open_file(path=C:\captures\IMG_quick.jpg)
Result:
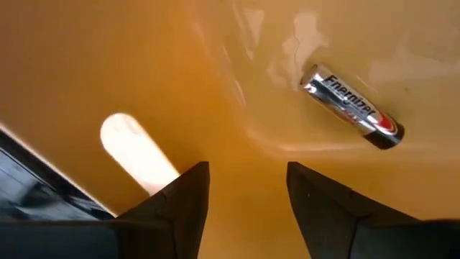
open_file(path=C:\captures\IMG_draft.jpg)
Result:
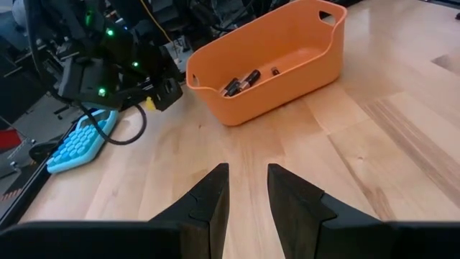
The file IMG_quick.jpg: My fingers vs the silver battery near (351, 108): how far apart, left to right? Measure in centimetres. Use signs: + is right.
+4.5
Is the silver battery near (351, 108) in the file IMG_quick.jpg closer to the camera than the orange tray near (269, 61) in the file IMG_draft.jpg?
Yes.
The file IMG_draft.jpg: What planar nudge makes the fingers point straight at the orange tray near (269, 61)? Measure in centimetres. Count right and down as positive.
+5.3, -3.3
